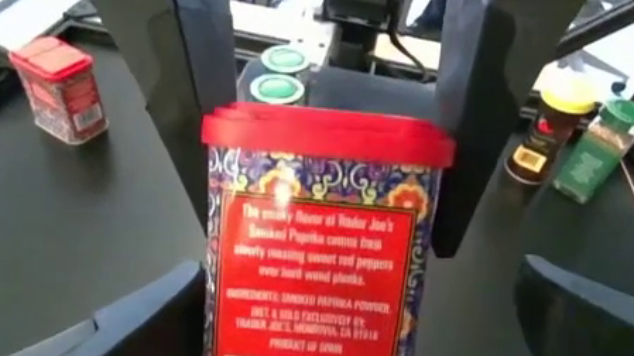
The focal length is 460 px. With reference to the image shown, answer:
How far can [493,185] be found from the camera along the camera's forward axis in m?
0.579

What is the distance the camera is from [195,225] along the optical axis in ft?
1.534

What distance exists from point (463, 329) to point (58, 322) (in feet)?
1.156

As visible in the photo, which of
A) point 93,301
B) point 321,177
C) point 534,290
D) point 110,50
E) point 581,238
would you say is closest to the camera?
point 321,177

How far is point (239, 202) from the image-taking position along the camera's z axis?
0.076 m

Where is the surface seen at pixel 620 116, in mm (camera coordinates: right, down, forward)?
(333, -67, 500)

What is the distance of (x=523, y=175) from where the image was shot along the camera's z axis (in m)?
0.563

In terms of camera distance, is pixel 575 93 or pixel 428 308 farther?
pixel 575 93

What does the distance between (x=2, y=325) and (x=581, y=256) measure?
0.571 metres

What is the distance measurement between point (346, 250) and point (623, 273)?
21.27 inches

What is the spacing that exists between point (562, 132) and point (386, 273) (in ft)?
1.687

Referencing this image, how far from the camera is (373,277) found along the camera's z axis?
7.6 centimetres

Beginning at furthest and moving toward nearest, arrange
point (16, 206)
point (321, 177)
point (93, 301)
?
point (16, 206), point (93, 301), point (321, 177)

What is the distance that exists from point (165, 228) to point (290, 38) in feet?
1.142

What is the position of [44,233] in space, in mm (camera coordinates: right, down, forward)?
(-264, 54, 439)

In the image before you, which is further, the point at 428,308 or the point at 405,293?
the point at 428,308

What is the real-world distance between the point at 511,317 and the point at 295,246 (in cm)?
42.1

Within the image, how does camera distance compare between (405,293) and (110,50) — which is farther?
(110,50)

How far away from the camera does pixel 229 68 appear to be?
0.093 metres

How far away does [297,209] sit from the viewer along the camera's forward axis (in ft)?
0.246

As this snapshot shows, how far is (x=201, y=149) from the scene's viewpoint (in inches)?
3.46

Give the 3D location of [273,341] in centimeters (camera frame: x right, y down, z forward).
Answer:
(-0.8, 2.8, 7.7)

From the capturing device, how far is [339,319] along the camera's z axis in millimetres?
77
